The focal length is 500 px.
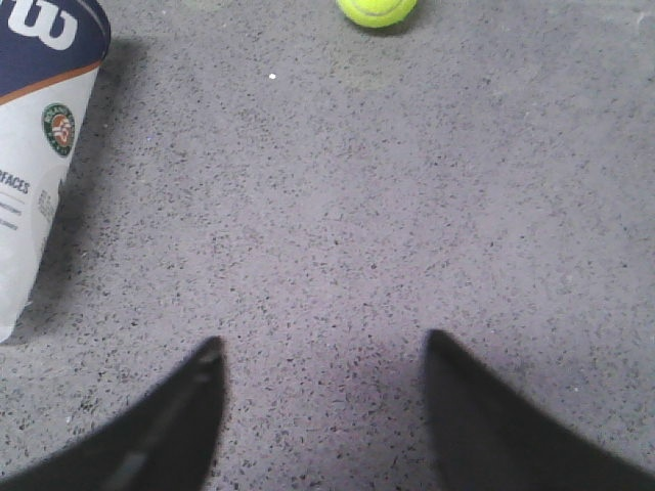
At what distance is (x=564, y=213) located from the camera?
31.8 centimetres

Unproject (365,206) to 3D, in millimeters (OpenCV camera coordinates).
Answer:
(26, -17, 318)

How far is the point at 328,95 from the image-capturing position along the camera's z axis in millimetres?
363

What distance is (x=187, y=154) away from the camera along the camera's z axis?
336 mm

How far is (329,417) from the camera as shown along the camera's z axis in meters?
0.256

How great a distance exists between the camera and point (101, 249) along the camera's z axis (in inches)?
11.84

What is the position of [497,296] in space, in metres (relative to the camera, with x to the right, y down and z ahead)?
(0.100, 0.036, 0.290)

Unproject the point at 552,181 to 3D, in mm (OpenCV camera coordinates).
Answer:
(148, -34, 330)

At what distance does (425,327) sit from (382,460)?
73mm

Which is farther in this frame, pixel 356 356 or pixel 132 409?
pixel 356 356

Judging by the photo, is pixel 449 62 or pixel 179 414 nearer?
pixel 179 414

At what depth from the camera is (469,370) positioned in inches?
4.45

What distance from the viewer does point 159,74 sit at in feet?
1.217

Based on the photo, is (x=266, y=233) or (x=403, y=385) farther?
(x=266, y=233)

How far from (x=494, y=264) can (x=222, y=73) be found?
0.768ft

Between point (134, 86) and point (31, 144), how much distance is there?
117 mm

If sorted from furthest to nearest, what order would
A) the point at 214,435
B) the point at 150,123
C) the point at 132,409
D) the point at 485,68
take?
1. the point at 485,68
2. the point at 150,123
3. the point at 214,435
4. the point at 132,409

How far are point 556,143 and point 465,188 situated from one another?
0.251ft

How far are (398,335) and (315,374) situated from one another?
0.050 metres

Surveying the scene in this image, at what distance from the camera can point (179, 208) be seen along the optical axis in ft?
1.034

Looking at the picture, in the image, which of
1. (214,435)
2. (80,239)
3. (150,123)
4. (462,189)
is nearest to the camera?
(214,435)

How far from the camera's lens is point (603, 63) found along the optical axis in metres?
0.384
